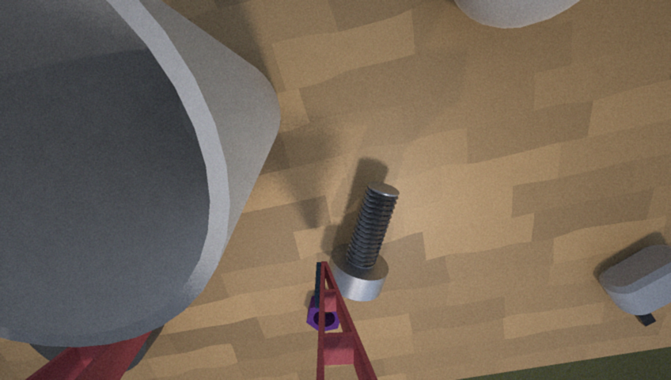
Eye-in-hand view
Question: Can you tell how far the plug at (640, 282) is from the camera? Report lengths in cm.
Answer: Maybe 14.5 cm.

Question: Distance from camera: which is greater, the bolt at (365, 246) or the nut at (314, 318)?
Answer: I'd go with the nut.

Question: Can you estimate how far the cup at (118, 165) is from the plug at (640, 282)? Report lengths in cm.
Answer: Around 24.5 cm.

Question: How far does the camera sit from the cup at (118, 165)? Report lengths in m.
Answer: It's 0.092 m away.

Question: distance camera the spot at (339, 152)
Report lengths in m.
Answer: About 0.138 m.

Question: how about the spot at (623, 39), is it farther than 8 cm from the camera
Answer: Yes.

